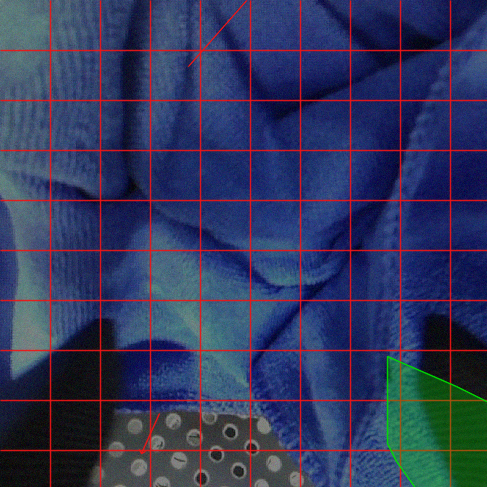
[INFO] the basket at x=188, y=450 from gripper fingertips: 4 inches
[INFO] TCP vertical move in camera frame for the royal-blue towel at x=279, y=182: up
